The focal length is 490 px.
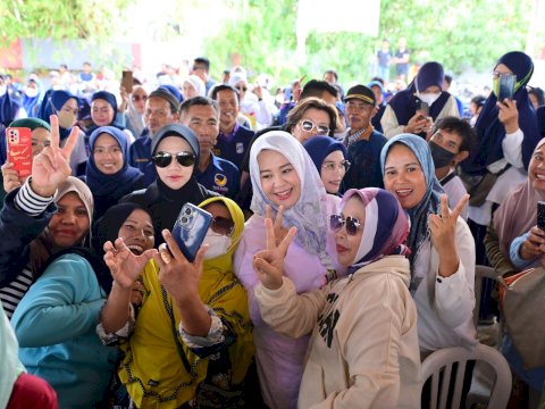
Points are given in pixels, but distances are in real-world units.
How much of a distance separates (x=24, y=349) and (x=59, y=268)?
12.6 inches

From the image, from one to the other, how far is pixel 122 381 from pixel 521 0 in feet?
64.5

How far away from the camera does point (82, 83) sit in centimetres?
1350

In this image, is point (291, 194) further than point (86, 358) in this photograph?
Yes

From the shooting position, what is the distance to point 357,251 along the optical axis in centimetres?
161

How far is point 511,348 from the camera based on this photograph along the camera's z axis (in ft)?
6.57

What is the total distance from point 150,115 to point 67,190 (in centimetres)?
204

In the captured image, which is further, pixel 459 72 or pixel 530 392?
pixel 459 72

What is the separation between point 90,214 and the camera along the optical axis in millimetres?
2049

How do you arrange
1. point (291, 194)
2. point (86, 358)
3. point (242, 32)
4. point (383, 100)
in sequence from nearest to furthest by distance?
1. point (86, 358)
2. point (291, 194)
3. point (383, 100)
4. point (242, 32)

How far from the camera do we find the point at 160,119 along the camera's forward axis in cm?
390

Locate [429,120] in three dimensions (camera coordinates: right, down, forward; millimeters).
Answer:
(1166, -619, 3579)

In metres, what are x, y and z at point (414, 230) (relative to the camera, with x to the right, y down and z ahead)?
(0.60, 0.11, 2.04)

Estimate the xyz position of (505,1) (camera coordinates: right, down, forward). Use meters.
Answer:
(8.36, -7.27, 17.15)

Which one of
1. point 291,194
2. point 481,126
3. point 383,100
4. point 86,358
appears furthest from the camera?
point 383,100

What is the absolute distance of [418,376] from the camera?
4.96ft

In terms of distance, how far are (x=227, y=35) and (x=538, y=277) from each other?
648 inches

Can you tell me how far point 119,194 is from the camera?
293 cm

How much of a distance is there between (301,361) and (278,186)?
0.71m

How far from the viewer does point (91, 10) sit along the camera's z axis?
15.7 metres

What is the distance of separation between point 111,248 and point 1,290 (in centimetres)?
55

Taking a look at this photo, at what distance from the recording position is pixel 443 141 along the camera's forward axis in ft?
9.82

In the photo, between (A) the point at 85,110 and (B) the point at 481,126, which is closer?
(B) the point at 481,126
